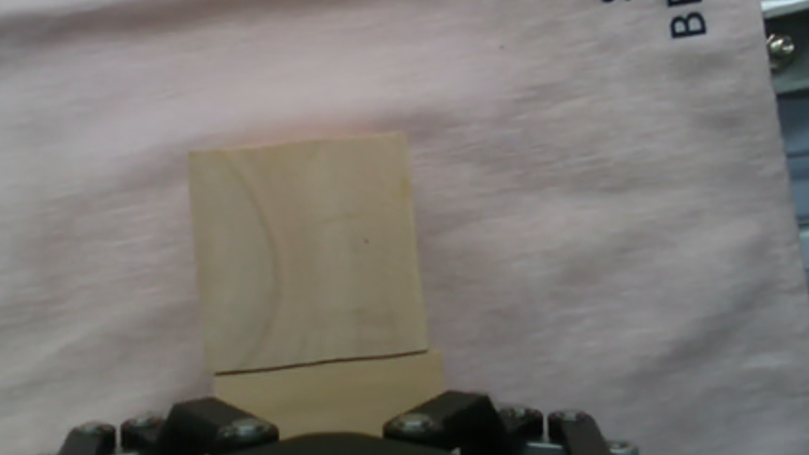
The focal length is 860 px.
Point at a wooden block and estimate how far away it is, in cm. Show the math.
Pixel: (305, 228)
Endpoints: (198, 264), (416, 240)
Size in pixels = sqrt((416 - 198)**2 + (264 - 240)**2) = 219 px
Real size ~ 5.9 cm
Distance from the camera = focal length * real size / size in pixels = 860 * 5.9 / 219 = 23.2 cm
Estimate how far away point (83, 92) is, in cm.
28.8
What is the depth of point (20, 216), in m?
0.285
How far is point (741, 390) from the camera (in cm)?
28.9
